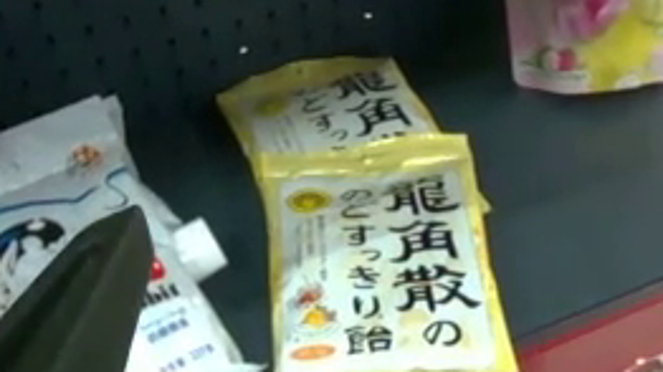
In this picture, how far from the camera is point column 530, row 148, in cm?
56.4

What is the distance between the camera and point column 170, row 130, in cm?
60.3

Depth of point column 385, row 56 from the viewer, in cm?
64.8

What's the z-distance of point column 507, row 236 from the camera, in cm?
50.2

Please determine how far apart point column 530, row 148 and point column 385, row 56 are. In cm, please.
14.5

Which is the far one, point column 601, row 44 or point column 153, row 345?
point column 601, row 44

I'd like the distance from the camera to point column 16, row 46. In cm, please.
54.8

Straight-line distance, point column 16, row 46 to point column 601, row 44, in cm?
38.4

